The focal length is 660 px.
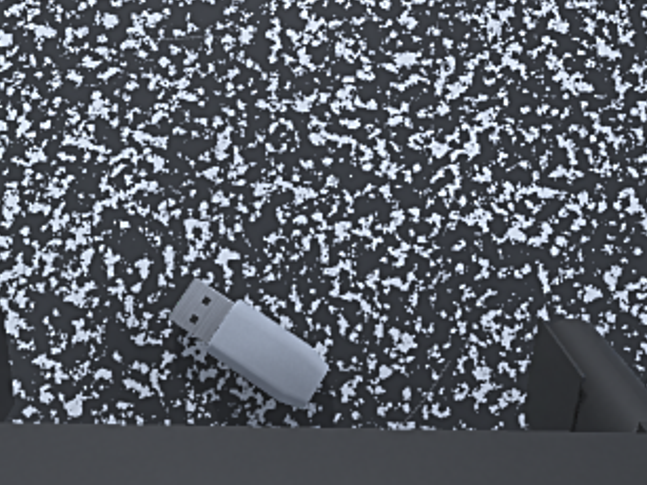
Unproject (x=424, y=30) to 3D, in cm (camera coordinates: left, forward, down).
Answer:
(-2.8, 18.3, -5.9)

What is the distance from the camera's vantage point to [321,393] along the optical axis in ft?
0.556

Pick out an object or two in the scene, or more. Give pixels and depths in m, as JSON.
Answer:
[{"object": "plug", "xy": [251, 344], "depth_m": 0.161}]

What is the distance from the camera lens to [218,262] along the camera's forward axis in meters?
0.172

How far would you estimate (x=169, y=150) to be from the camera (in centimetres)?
17.5

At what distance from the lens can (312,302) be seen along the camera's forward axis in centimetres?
17.2

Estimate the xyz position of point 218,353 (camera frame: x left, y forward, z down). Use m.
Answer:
(0.025, 0.161, 0.026)

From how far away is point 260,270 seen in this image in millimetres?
172

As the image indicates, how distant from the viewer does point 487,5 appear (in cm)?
18.5

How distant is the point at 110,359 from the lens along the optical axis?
0.168 meters

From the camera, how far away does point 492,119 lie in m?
0.181

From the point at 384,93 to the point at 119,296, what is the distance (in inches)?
3.50
